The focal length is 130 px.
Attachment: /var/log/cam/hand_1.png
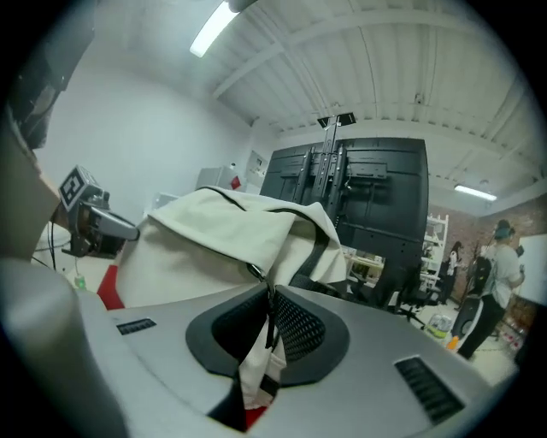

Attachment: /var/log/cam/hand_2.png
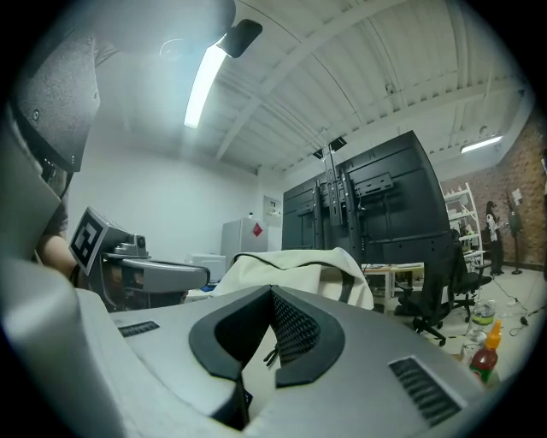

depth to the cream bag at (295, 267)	9.4 in
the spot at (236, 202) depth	94.5 in
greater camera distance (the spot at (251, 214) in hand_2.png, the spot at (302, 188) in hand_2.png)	The spot at (251, 214) in hand_2.png
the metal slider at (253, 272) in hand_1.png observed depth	4.9 in
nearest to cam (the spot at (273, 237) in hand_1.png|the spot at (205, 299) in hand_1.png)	The spot at (205, 299) in hand_1.png
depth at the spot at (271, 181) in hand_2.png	114.2 in
